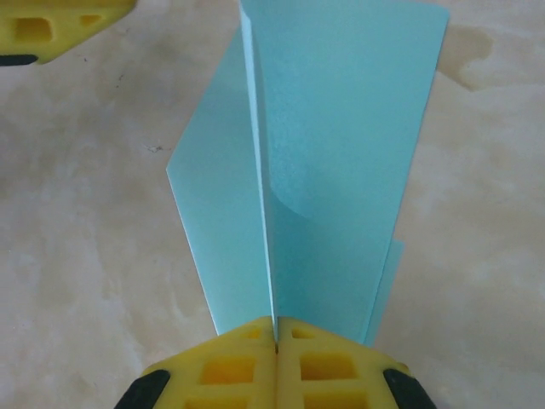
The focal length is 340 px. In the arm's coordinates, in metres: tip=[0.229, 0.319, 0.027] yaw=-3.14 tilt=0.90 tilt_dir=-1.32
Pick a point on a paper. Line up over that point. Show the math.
Paper: pixel (290, 162)
Going straight down, the gripper lands at: (291, 337)
Error right in the image ≈ 0.003 m
Error up in the image ≈ 0.064 m
Image right, in the arm's axes = (cos(yaw), sin(yaw)) = (cos(-3.14), sin(-3.14)) = (-1.000, -0.002)
Image up, in the arm's axes = (-sin(yaw), cos(yaw)) = (0.002, -1.000)
Move = error right × image right + error up × image up = 0.003 × (-1.000, -0.002) + 0.064 × (0.002, -1.000) = (-0.003, -0.064) m
Target = tip + move = (0.229, 0.319) + (-0.003, -0.064) = (0.226, 0.255) m
Distance to move = √((-0.003)² + (-0.064)²) = 0.064 m
Lined up to begin with (within 0.02 m)? 0.064 ≥ 0.02, so no
